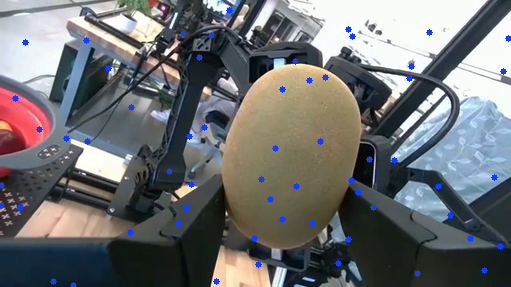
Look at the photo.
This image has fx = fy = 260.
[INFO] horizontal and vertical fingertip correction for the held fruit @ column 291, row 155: Right 0.0 in, up 0.9 in.
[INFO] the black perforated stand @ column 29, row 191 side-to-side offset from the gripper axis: Left 13.0 in.
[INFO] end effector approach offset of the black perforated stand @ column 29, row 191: 8.5 in.
